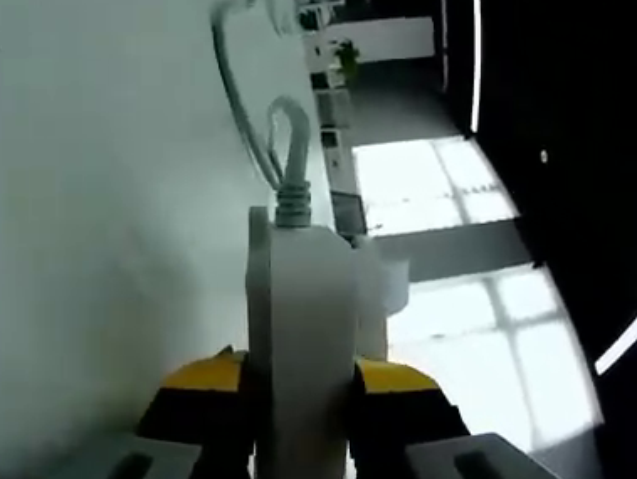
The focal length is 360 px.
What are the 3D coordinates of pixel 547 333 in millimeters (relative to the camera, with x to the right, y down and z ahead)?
(1973, 873, 2519)

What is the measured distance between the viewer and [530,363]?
7.862 feet

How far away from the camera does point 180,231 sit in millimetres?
142

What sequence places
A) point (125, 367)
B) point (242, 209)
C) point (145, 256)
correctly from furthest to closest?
point (242, 209) → point (145, 256) → point (125, 367)

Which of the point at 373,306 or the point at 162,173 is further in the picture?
the point at 373,306

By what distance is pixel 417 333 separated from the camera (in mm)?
2808

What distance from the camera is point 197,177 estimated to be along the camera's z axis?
164mm

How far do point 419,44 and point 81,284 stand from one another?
19.844 feet

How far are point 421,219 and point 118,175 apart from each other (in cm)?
377.1

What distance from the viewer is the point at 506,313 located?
2.746 m

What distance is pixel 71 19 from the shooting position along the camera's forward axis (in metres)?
0.069

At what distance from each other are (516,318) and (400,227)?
5.046 ft

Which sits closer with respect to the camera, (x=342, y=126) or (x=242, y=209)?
(x=242, y=209)

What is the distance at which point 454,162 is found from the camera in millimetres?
4206

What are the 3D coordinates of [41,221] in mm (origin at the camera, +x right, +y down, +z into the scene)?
(-66, -2, 65)

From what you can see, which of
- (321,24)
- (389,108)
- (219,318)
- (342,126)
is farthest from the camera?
(389,108)

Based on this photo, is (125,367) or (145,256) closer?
(125,367)

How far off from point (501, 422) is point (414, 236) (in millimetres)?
1984

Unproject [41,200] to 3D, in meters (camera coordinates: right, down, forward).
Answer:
(-0.067, -0.007, 0.065)

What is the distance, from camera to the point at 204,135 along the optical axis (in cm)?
17.4

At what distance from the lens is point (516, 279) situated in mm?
2948

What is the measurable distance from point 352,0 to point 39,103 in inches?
252.03

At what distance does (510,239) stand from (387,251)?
1291mm
